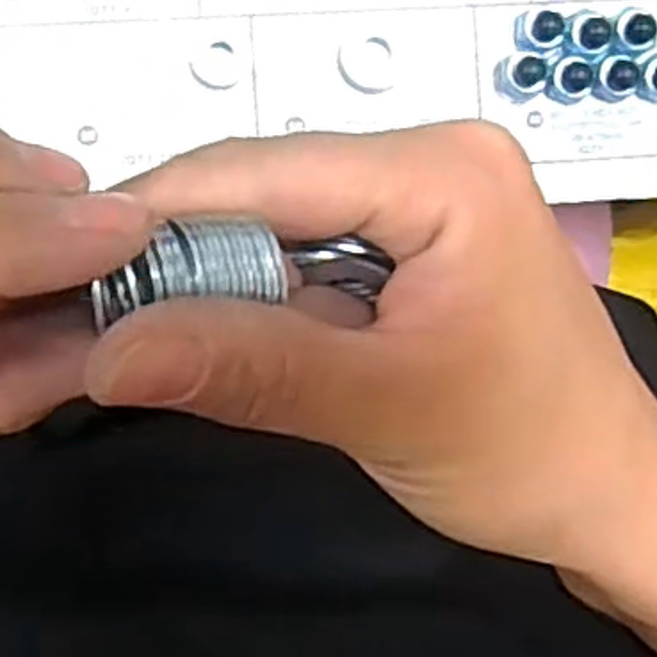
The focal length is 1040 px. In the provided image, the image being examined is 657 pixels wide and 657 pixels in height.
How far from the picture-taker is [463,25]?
361 millimetres

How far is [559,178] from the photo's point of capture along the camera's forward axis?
37.5 cm

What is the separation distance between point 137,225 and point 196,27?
0.214 metres

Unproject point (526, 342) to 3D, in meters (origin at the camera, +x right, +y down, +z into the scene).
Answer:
(0.034, 0.002, 0.179)

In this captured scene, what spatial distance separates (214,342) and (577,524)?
84 millimetres

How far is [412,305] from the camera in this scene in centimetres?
18.0

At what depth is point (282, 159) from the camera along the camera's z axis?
0.173 m

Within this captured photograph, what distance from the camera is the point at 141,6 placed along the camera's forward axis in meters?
0.344

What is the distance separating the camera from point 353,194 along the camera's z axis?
0.176m

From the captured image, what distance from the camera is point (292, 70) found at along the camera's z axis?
0.353 m

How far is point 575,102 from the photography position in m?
0.366

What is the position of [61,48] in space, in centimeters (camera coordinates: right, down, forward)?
(-9.1, -9.5, 34.4)

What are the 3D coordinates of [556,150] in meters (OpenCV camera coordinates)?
(0.083, -0.065, 0.372)

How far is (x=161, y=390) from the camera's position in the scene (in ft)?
0.504
